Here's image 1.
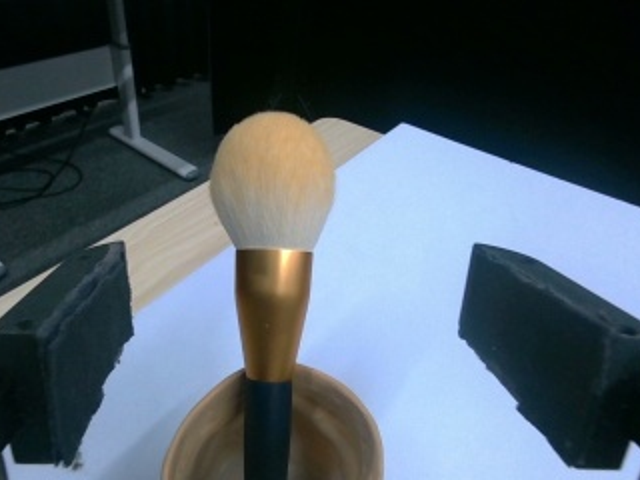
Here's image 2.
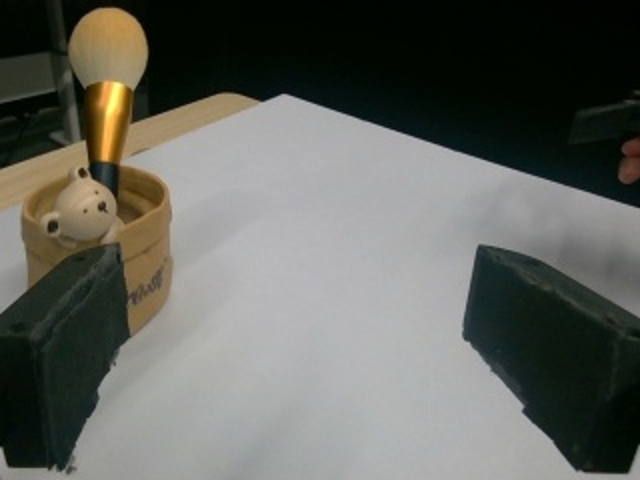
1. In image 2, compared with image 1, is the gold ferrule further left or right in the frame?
Left.
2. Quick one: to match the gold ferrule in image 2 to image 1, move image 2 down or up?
Down.
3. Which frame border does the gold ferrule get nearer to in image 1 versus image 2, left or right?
Right.
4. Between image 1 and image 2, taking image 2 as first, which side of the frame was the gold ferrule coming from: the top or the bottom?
The top.
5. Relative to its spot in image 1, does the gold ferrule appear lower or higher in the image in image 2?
Higher.
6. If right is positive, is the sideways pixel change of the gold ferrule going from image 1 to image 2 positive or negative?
Negative.
